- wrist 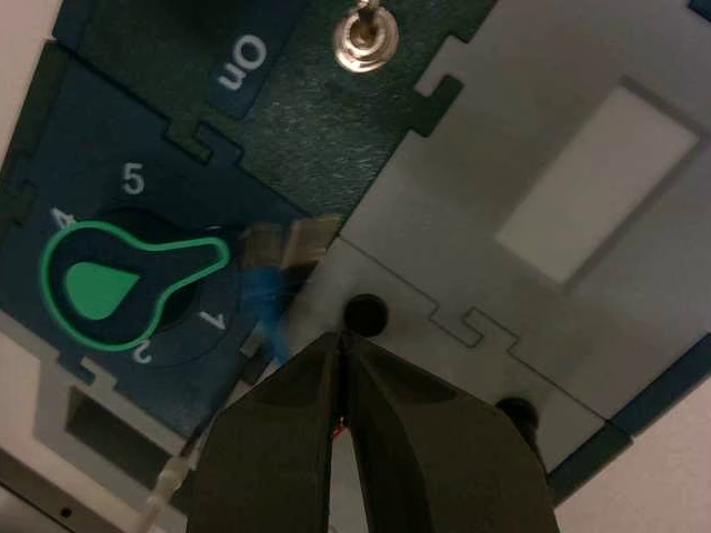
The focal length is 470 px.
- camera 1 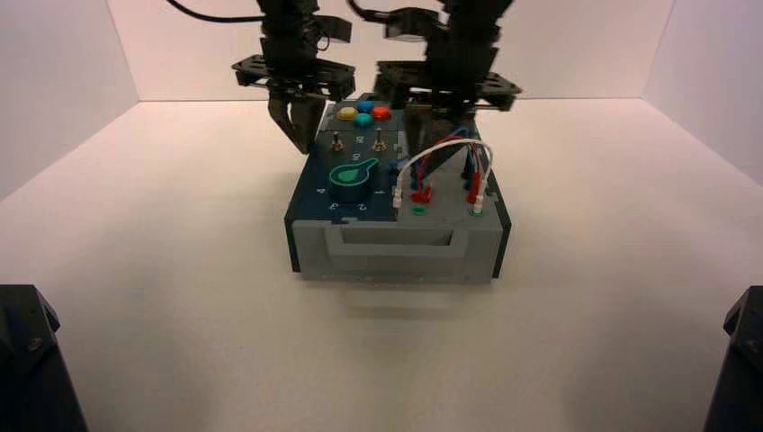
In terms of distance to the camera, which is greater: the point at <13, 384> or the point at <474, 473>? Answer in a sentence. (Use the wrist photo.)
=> That's the point at <13, 384>.
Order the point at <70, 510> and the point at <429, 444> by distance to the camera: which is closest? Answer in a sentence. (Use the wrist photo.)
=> The point at <429, 444> is nearer.
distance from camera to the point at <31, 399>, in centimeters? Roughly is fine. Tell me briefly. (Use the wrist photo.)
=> Maybe 29 cm.
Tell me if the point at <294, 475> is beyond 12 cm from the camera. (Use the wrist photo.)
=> Nope
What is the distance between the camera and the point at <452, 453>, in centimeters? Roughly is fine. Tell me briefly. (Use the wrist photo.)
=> Roughly 7 cm.
